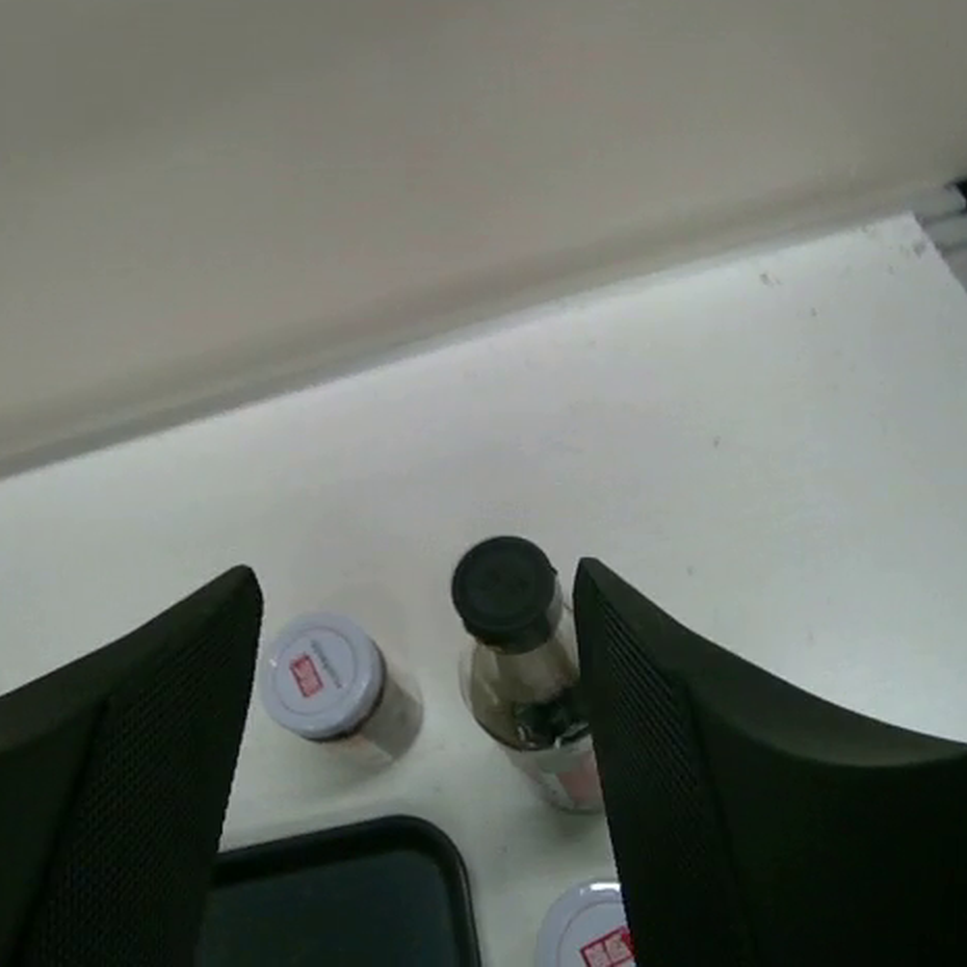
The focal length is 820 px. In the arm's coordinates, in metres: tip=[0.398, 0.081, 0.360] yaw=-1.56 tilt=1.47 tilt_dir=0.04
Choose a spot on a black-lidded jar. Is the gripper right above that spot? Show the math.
Black-lidded jar: pixel (518, 666)
Where the gripper would land: (610, 862)
Gap right in the image ≈ -0.004 m
Gap up in the image ≈ 0.028 m
Image right, in the arm's axes = (cos(yaw), sin(yaw)) = (cos(-1.56), sin(-1.56)) = (0.011, -1.000)
Image up, in the arm's axes = (-sin(yaw), cos(yaw)) = (1.000, 0.011)
Move = gap right × image right + gap up × image up = -0.004 × (0.011, -1.000) + 0.028 × (1.000, 0.011) = (0.028, 0.004) m
Target = tip + move = (0.398, 0.081) + (0.028, 0.004) = (0.426, 0.085) m
Distance to move = √(0.028² + 0.004²) = 0.028 m
Lined up (within 0.02 m)? 0.028 ≥ 0.02, so no
